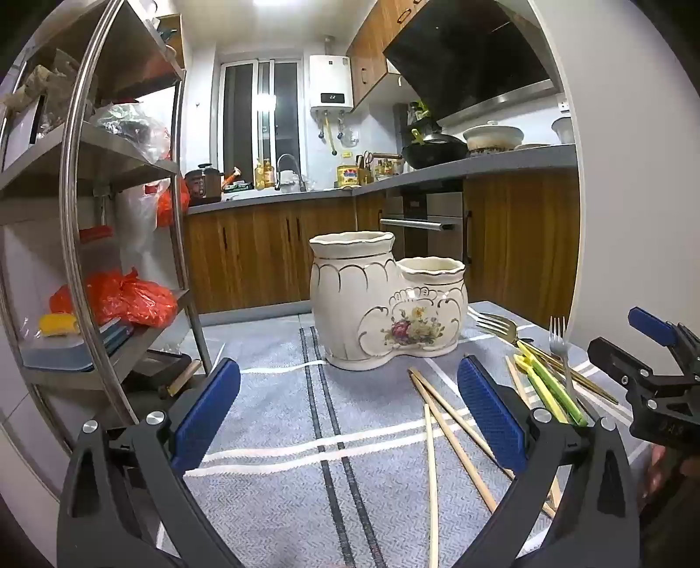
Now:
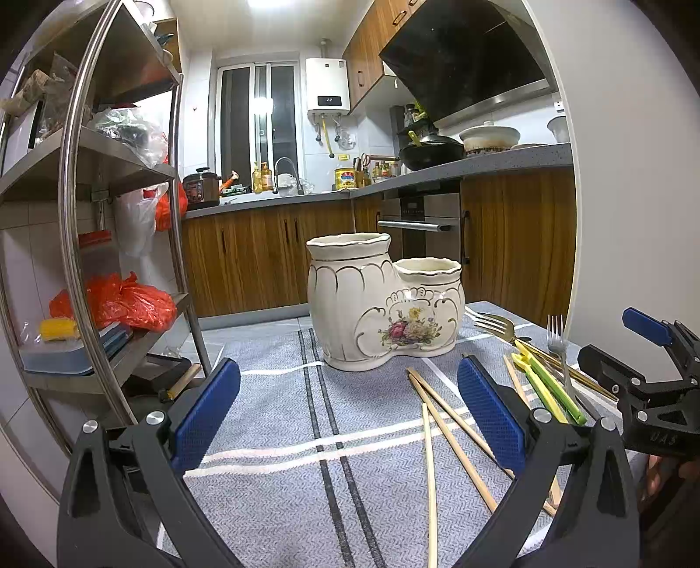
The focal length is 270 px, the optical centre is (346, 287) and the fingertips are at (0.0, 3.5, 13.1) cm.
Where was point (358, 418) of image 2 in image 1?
[360, 418]
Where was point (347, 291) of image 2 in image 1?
[350, 290]
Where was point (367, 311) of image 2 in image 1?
[370, 310]
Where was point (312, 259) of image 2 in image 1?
[315, 257]
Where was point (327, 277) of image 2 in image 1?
[330, 275]
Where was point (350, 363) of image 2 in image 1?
[352, 362]
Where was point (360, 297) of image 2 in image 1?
[363, 296]
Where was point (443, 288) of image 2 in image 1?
[446, 288]
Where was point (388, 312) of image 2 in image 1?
[391, 311]
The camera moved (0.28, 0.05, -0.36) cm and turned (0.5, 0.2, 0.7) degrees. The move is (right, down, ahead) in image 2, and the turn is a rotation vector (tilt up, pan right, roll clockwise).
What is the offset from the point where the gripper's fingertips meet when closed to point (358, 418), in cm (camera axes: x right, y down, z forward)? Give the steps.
Match in image 1: (360, 418)
Lens distortion: small
Corrected for the turn = (360, 418) rotated by (-0.5, -0.2, -0.7) degrees = (361, 421)
Disparity in x = 361 - 358 = 3 px, too small to triangulate
Estimated depth ≈ 20.2 cm
Right of the camera ≈ 1.0 cm
Down from the camera ≈ 10.7 cm
From the fingertips = (right, down, depth) - fingertips = (1.0, 10.7, 20.2) - (0.0, 3.5, 13.1) = (1.0, 7.2, 7.1) cm
Between the fingers? no
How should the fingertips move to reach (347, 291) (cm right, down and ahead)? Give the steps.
Match in image 1: (350, 290)
Lens distortion: small
Corrected for the turn = (350, 290) rotated by (-0.5, -0.2, -0.7) degrees = (349, 292)
Disparity in x = 349 - 347 = 2 px, too small to triangulate
Estimated depth ≈ 23.9 cm
Right of the camera = (x - centre x) · depth / focal length = (347 - 346) · 23.9 / 270 = 0.1 cm
Down from the camera = (y - centre y) · depth / focal length = (291 - 287) · 23.9 / 270 = 0.4 cm
From the fingertips = (right, down, depth) - fingertips = (0.1, 0.4, 23.9) - (0.0, 3.5, 13.1) = (0.1, -3.1, 10.8) cm
Between the fingers? no
